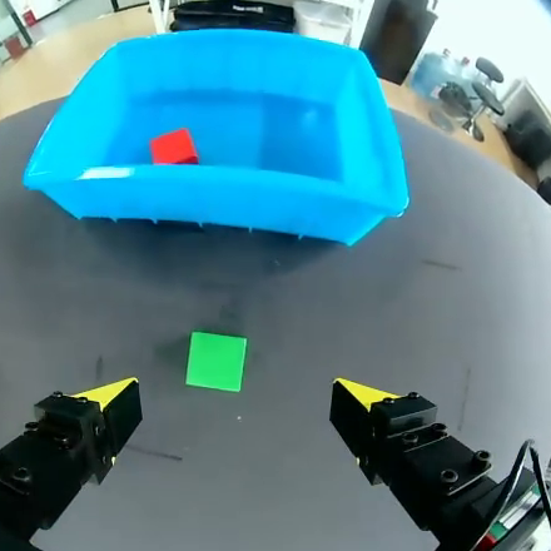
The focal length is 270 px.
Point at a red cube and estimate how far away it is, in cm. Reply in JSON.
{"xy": [174, 145], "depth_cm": 15.8}
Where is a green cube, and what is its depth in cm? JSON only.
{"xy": [214, 361], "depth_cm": 13.9}
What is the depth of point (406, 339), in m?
0.167
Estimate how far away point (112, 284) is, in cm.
17.7
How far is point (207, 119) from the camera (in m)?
0.196
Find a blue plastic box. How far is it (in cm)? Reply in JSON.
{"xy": [222, 200], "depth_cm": 14.0}
